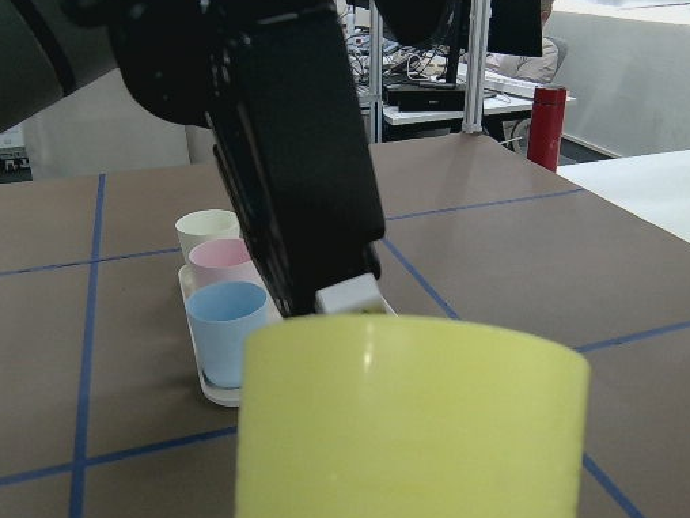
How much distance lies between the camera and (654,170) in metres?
1.47

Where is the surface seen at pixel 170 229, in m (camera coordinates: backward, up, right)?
(-0.966, 0.046, -0.266)

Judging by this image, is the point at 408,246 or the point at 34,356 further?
the point at 408,246

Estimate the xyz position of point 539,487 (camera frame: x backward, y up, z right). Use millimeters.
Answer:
(-134, -49, 42)

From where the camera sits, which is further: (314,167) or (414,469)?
(314,167)

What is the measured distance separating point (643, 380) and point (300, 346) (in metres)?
0.57

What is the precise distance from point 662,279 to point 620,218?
200 millimetres

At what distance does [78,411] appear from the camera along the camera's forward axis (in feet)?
1.94

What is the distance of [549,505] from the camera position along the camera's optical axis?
0.14 meters

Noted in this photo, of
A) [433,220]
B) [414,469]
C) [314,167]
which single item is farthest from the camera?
[433,220]

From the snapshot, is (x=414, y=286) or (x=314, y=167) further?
(x=414, y=286)

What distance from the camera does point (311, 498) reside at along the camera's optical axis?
130mm

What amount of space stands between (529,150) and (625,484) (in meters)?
0.95

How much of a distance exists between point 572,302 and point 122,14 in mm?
651

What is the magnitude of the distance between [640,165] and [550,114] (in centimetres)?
38.8

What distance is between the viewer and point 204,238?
733 millimetres

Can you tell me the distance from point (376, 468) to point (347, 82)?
0.357 feet

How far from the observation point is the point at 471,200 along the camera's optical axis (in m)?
1.05

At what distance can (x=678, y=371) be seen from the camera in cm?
61.4

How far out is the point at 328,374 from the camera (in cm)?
13.0

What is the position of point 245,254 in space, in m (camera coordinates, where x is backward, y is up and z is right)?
(-0.709, 0.005, -0.112)

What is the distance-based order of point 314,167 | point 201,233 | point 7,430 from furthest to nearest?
point 201,233 > point 7,430 > point 314,167

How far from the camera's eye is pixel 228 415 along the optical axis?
1.894 feet
